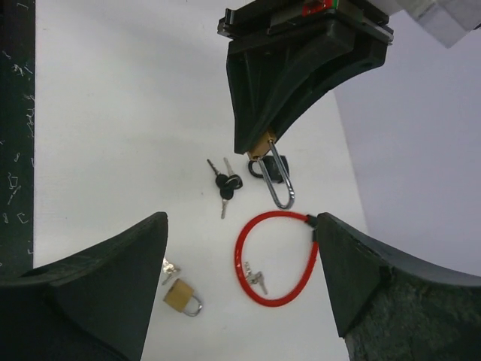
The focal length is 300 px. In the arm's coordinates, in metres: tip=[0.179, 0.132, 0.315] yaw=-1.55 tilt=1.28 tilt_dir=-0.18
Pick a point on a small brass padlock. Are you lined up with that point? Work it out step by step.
Small brass padlock: at (179, 295)
Going straight down, the gripper lands at: (117, 263)
Gap right in the picture ≈ 0.087 m
Gap up in the picture ≈ -0.041 m
Picture right, in the arm's axes = (cos(yaw), sin(yaw)) = (cos(-1.55), sin(-1.55)) = (0.021, -1.000)
Picture up, in the arm's axes = (-sin(yaw), cos(yaw)) = (1.000, 0.021)
Move = gap right · picture right + gap up · picture up = 0.087 · (0.021, -1.000) + (-0.041) · (1.000, 0.021) = (-0.039, -0.088) m
Target = tip + move = (0.179, 0.132) + (-0.039, -0.088) = (0.140, 0.044) m
Distance to move = √((-0.039)² + (-0.088)²) = 0.096 m
Lined up (within 0.02 m)? 0.096 ≥ 0.02, so no
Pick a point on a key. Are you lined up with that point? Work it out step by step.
Key: at (221, 178)
Going straight down, the gripper lands at: (117, 263)
Gap right in the picture ≈ 0.152 m
Gap up in the picture ≈ 0.153 m
Picture right, in the arm's axes = (cos(yaw), sin(yaw)) = (cos(-1.55), sin(-1.55)) = (0.021, -1.000)
Picture up, in the arm's axes = (-sin(yaw), cos(yaw)) = (1.000, 0.021)
Move = gap right · picture right + gap up · picture up = 0.152 · (0.021, -1.000) + 0.153 · (1.000, 0.021) = (0.156, -0.149) m
Target = tip + move = (0.179, 0.132) + (0.156, -0.149) = (0.335, -0.017) m
Distance to move = √(0.156² + (-0.149)²) = 0.216 m
Lined up (within 0.02 m)? 0.216 ≥ 0.02, so no
